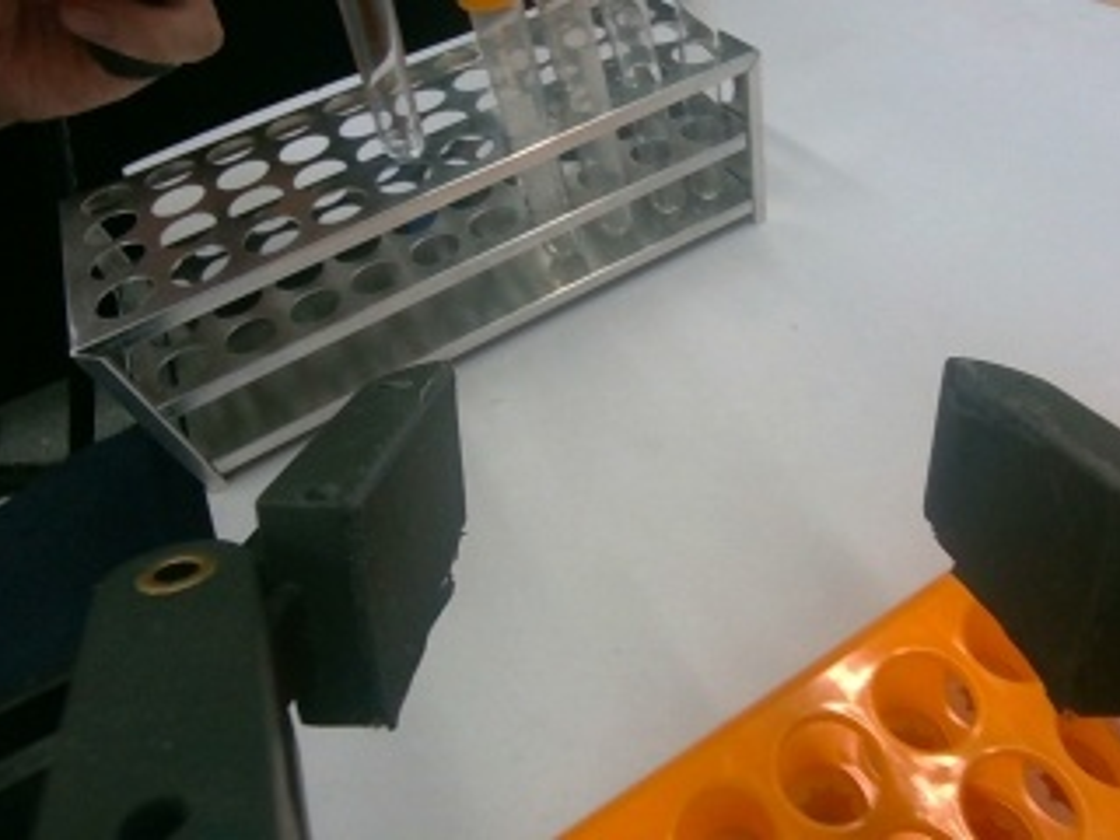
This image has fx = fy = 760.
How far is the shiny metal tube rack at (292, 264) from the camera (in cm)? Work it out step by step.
Physical span ~ 24.1 cm
Opposite edges: (86, 365), (756, 91)
Apparent span = sqrt((756 - 86)**2 + (365 - 91)**2) = 724 px
Depth = focal length * physical span / apparent span = 760 * 24.1 / 724 = 25.3 cm
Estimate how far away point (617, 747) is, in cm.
19.1
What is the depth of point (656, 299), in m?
0.302
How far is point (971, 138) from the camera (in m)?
0.341
